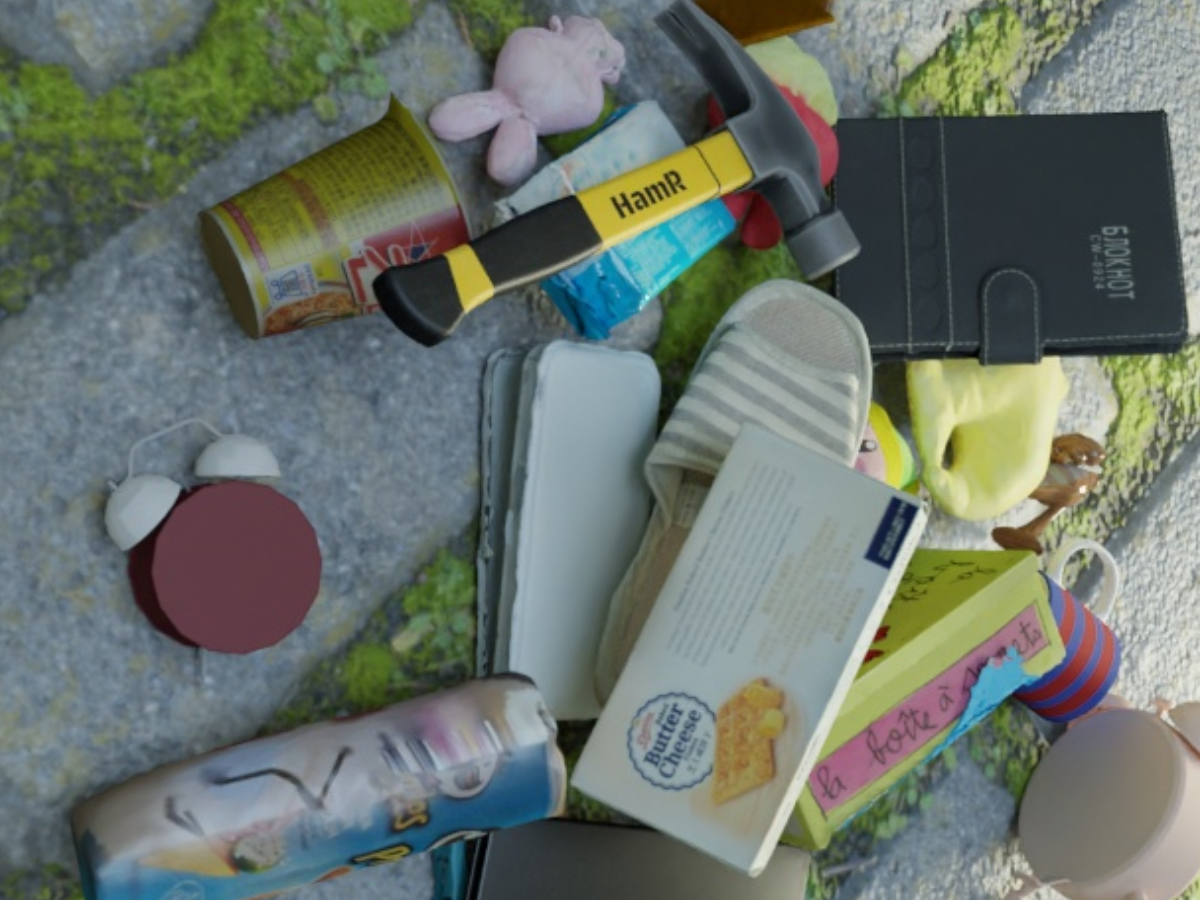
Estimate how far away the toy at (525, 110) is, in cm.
98.2
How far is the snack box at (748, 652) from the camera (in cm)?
92.9
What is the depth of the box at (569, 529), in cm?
99.2
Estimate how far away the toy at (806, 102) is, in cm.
107.4
